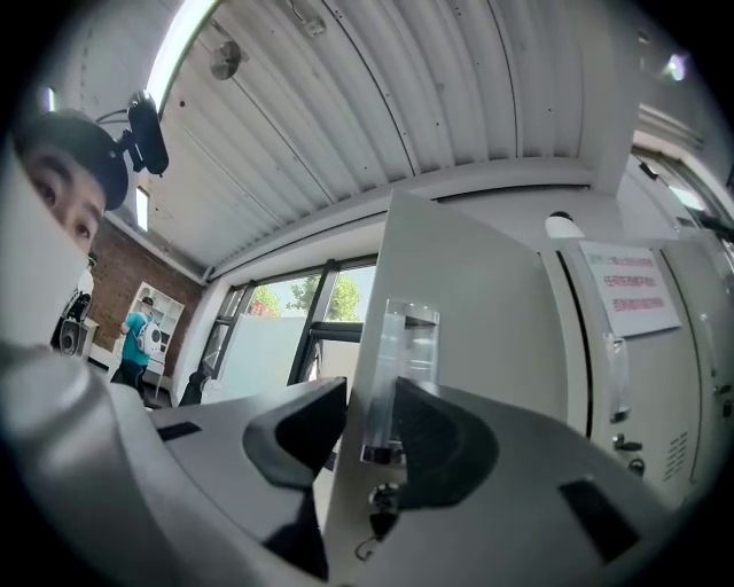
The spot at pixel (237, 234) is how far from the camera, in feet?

About 6.5 ft

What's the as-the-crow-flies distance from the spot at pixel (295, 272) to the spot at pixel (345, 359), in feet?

About 4.2 ft

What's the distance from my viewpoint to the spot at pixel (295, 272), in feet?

About 6.5 ft

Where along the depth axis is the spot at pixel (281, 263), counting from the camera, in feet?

About 6.2 ft

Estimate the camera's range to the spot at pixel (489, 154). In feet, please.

About 2.7 ft

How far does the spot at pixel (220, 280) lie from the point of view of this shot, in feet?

About 9.0 ft

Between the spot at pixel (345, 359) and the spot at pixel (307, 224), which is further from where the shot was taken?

The spot at pixel (307, 224)

